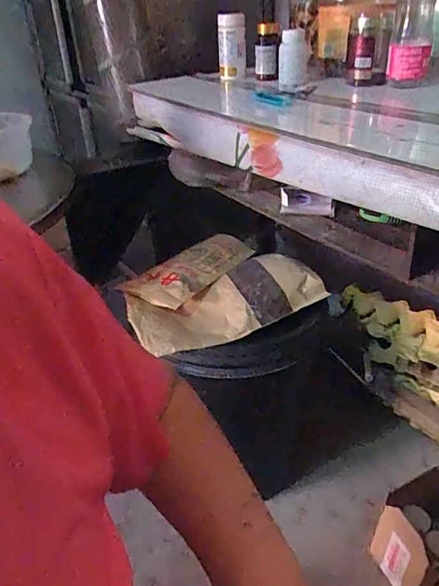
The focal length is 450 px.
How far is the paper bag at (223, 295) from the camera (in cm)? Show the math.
Opposite edges: (141, 345), (307, 266)
True size ≈ 33.1 cm
Apparent size = √((307 - 141)² + (345 - 266)²) = 184 px
Distance = focal length · true size / apparent size = 450 · 33.1 / 184 = 81.0 cm
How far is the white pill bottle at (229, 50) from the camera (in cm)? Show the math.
Opposite edges: (230, 12), (232, 80)
True size ≈ 12.3 cm
Apparent size = √((232 - 230)² + (80 - 12)²) = 68 px
Distance = focal length · true size / apparent size = 450 · 12.3 / 68 = 81.4 cm
